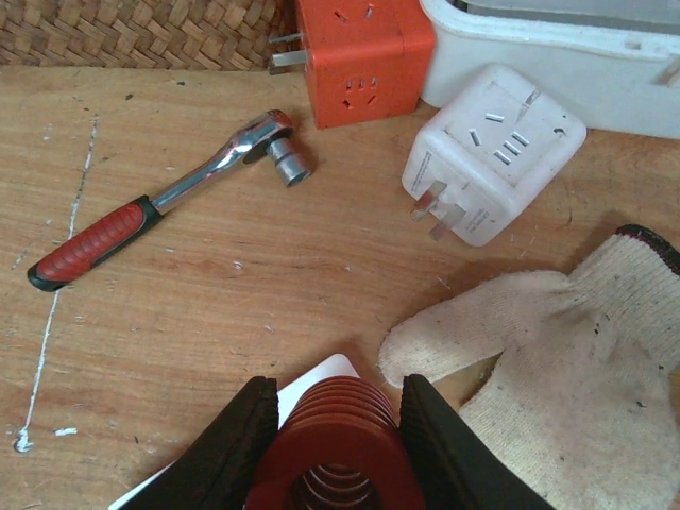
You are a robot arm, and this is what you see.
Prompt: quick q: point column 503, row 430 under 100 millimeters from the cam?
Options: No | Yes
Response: No

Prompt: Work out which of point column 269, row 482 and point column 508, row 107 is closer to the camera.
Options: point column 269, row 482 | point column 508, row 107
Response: point column 269, row 482

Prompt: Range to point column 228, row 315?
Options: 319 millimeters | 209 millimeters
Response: 209 millimeters

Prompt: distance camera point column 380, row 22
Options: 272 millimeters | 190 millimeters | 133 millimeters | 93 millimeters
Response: 190 millimeters

